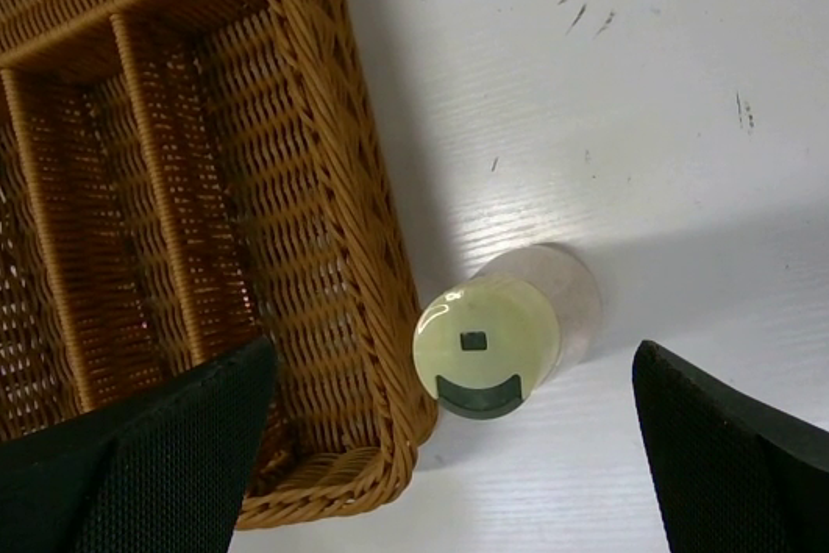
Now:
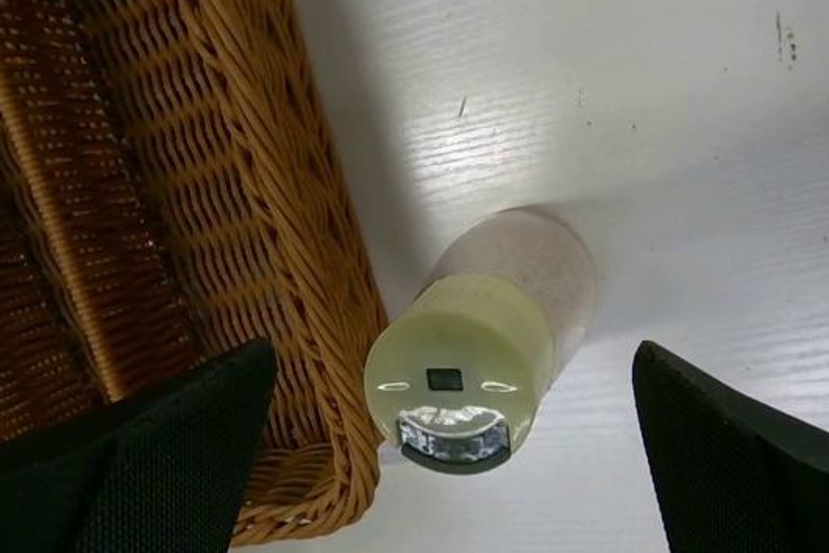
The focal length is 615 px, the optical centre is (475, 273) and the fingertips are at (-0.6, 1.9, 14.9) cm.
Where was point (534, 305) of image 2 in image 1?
[547, 301]
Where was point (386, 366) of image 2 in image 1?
[430, 332]
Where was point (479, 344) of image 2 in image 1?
[501, 313]
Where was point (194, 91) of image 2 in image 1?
[293, 148]
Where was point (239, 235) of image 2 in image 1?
[311, 267]
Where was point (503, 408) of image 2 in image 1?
[517, 366]
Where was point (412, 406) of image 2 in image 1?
[448, 366]
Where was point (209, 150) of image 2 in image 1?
[294, 198]
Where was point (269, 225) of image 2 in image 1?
[342, 246]
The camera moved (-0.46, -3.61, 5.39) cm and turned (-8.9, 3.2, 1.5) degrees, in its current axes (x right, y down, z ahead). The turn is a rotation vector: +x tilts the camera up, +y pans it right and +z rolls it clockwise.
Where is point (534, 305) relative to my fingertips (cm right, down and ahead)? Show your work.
Match in image 1: (547, 301)
Lens distortion: small
Without the rotation = (547, 301) rotated by (8.9, -3.2, -1.5) degrees = (512, 204)
Shift in y = 204 - 305 = -101 px
Pixels from centre = 204 - 273 = -69 px
Depth = (focal length * move down - pixels from centre * move ahead) / shift = (615 * (-3.61) - (-69) * 5.39) / (-101) = (-2220.15 - (-371.91)) / (-101) = -1848.24 / (-101) = 18.3 cm
Right of the camera = (x - centre x) * depth / focal length = (534 - 475) * 18.3 / 615 = 1.8 cm
Down from the camera = (y - centre y) * depth / focal length = (305 - 273) * 18.3 / 615 = 1.0 cm
From the fingertips = (right, down, depth) - fingertips = (1.8, 1.0, 18.3) - (-0.6, 1.9, 14.9) = (2.4, -0.9, 3.4) cm
Would closing now pinch that exact spot? no
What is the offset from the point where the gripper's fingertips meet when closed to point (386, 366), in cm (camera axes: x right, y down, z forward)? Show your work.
Match in image 1: (430, 332)
Lens distortion: small
Without the rotation = (430, 332) rotated by (8.9, -3.2, -1.5) degrees = (396, 238)
Shift in y = 238 - 366 = -128 px
Pixels from centre = 238 - 273 = -35 px
Depth = (focal length * move down - pixels from centre * move ahead) / shift = (615 * (-3.61) - (-35) * 5.39) / (-128) = (-2220.15 - (-188.65)) / (-128) = -2031.5 / (-128) = 15.9 cm
Right of the camera = (x - centre x) * depth / focal length = (386 - 475) * 15.9 / 615 = -2.3 cm
Down from the camera = (y - centre y) * depth / focal length = (366 - 273) * 15.9 / 615 = 2.4 cm
From the fingertips = (right, down, depth) - fingertips = (-2.3, 2.4, 15.9) - (-0.6, 1.9, 14.9) = (-1.7, 0.5, 1.0) cm
Would closing now pinch that exact spot? maybe
